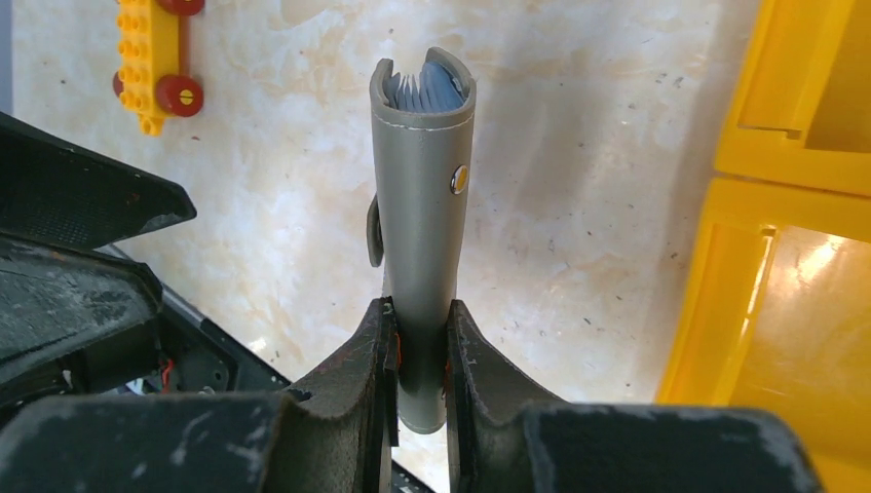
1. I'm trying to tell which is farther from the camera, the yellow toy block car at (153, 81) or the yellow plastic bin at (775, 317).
yellow toy block car
